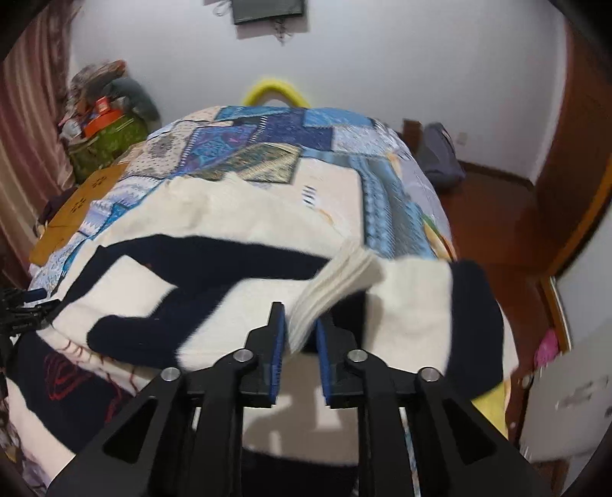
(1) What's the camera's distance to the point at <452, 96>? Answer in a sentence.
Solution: The point at <452, 96> has a depth from the camera of 1010 millimeters.
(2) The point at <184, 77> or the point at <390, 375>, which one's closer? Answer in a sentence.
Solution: From the camera's viewpoint, the closer of the point at <390, 375> and the point at <184, 77> is the point at <390, 375>.
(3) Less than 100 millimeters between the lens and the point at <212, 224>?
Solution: no
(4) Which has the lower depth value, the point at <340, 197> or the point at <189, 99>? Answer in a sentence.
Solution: Depth-wise, of the point at <340, 197> and the point at <189, 99>, the nearer is the point at <340, 197>.
